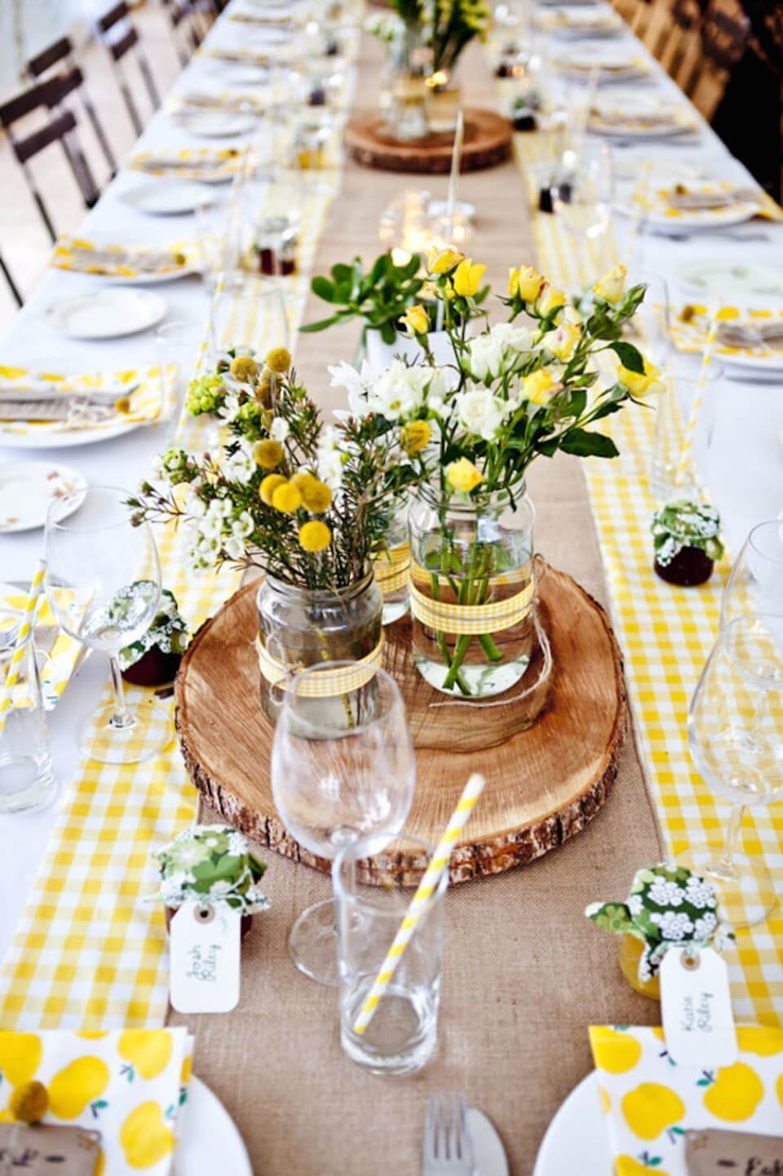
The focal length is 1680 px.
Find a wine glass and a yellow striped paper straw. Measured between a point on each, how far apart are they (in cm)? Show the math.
Wine glass: at (340, 784), depth ≈ 108.6 cm
Yellow striped paper straw: at (420, 898), depth ≈ 99.4 cm
Difference in the image plane ≈ 7.6 cm
Depth difference = 108.6 − 99.4 = 9.2 cm
Straight-line distance = √(difference in the image plane² + depth difference²) = √(7.6² + 9.2²) = 11.9 cm
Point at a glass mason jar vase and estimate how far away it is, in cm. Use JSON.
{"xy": [473, 591], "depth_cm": 125.9}
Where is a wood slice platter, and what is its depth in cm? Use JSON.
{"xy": [444, 741], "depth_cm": 127.0}
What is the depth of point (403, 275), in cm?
166.9
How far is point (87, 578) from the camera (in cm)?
126.6
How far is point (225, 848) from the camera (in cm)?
112.4
